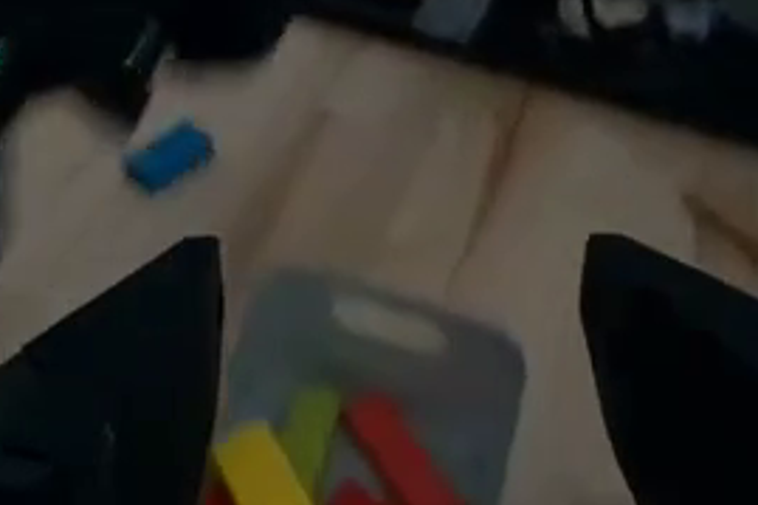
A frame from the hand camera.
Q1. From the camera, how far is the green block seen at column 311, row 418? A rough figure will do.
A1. About 46cm

